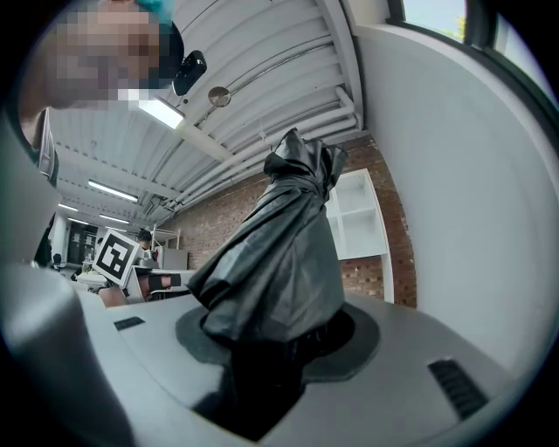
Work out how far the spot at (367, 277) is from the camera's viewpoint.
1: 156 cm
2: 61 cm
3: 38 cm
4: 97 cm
4
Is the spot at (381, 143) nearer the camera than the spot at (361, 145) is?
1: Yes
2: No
1
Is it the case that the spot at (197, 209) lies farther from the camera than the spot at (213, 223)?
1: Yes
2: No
1
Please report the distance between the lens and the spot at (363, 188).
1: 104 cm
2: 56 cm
1
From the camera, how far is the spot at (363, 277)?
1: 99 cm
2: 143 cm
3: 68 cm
1
